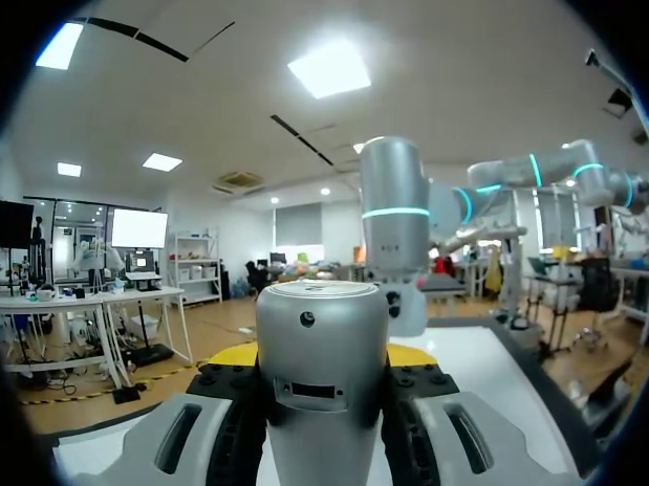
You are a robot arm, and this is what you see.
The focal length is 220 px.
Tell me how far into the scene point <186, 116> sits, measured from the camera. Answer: 1.92 m
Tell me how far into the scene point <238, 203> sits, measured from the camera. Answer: 5.47 m
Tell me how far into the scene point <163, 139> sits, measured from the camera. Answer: 2.23 m
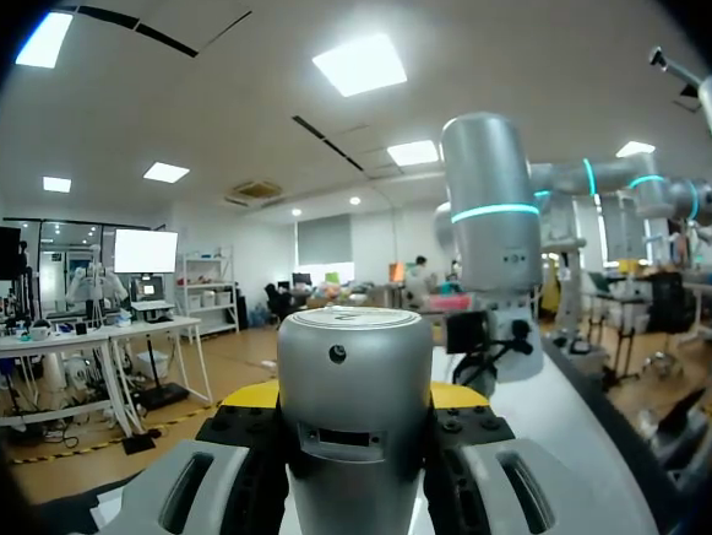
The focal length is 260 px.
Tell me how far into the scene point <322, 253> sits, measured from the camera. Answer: 5.98 m
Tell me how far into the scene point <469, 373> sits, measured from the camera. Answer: 0.23 m
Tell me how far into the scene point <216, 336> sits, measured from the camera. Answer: 4.19 m
